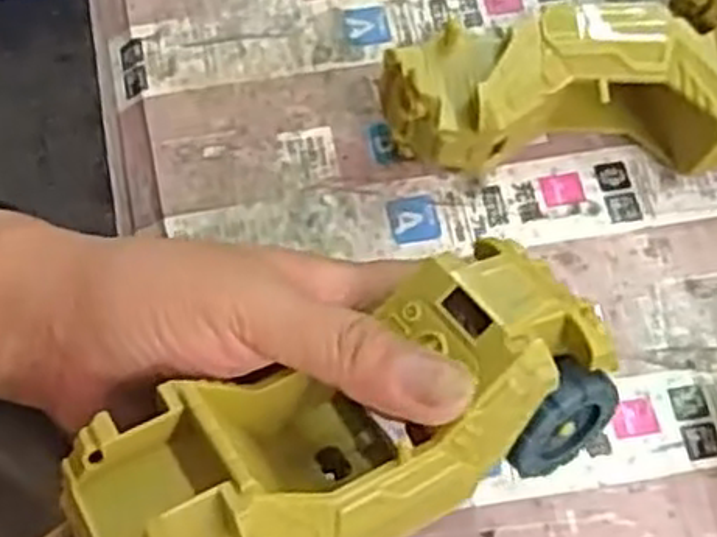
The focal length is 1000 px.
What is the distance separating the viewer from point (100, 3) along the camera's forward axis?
0.459 meters

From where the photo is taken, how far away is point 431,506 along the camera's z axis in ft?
0.955

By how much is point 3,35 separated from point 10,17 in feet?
0.088

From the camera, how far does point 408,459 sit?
0.281 meters

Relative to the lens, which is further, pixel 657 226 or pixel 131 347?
pixel 657 226

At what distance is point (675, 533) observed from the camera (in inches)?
14.81

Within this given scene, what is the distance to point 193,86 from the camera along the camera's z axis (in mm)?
432

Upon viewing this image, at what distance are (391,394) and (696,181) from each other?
0.209 meters

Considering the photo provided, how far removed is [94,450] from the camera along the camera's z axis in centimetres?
26.6

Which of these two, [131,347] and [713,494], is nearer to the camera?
[131,347]

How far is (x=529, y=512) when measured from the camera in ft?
1.228

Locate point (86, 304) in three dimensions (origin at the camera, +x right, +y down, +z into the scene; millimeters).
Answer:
(-79, 10, 284)

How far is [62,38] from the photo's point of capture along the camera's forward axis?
125.9 cm

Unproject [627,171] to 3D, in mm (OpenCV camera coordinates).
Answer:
(109, -40, 428)

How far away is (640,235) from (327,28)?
16.0 cm

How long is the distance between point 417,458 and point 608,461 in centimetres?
12.7

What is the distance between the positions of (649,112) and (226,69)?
0.178m

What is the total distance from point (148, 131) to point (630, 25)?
198mm

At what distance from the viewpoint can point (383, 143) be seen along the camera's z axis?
42.5 centimetres

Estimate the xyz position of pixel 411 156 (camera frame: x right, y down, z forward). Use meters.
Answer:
(0.021, -0.047, 0.422)
